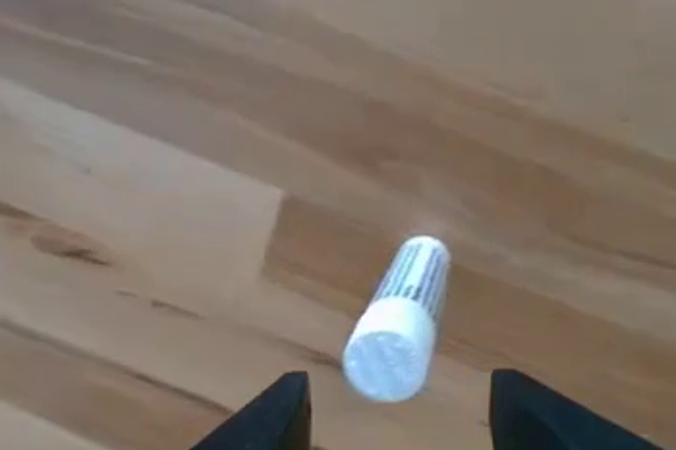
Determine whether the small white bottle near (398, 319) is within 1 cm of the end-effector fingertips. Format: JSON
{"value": false}

